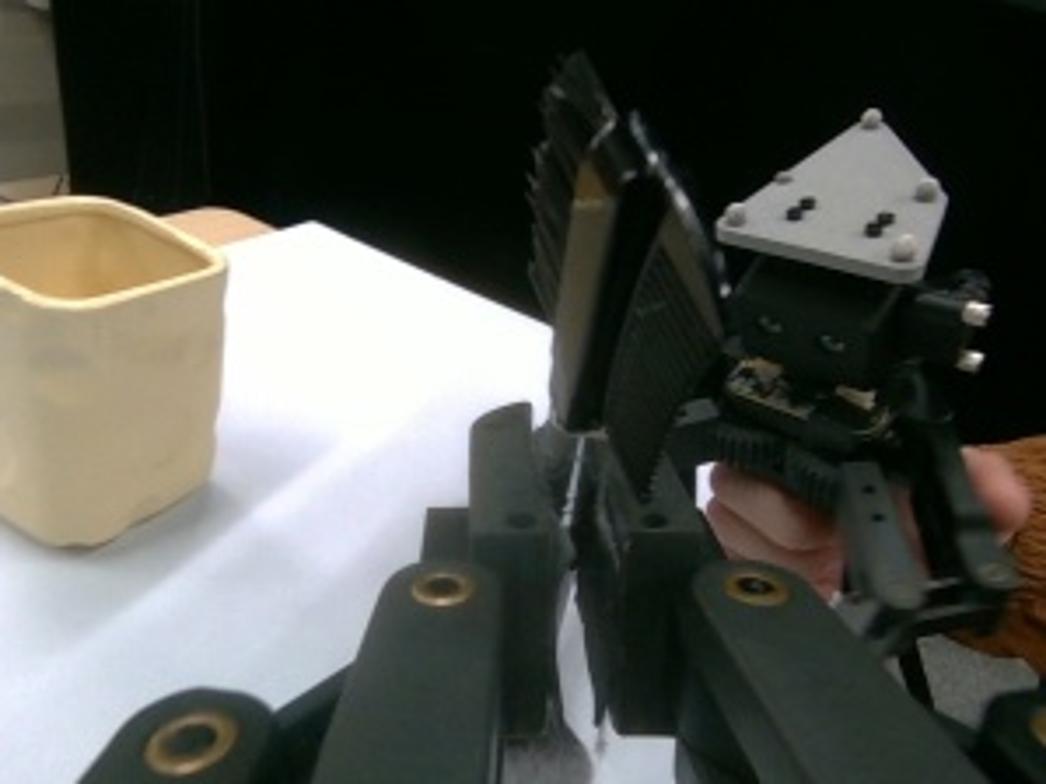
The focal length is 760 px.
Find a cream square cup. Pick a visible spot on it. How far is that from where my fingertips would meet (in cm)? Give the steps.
Where the fingertips would meet: at (548, 471), depth ≈ 11.4 cm
Cream square cup: at (26, 362), depth ≈ 24.1 cm
Ahead = object depth − fingertip depth = 24.1 − 11.4 = 12.7 cm
Right of the fingertips ≈ -15.6 cm
Down from the fingertips ≈ -2.6 cm
Total distance = √(ahead² + right² + down²) = √(12.7² + (-15.6)² + (-2.6)²) = 20.3 cm
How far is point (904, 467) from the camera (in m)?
0.214
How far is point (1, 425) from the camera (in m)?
0.259
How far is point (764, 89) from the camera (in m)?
0.921
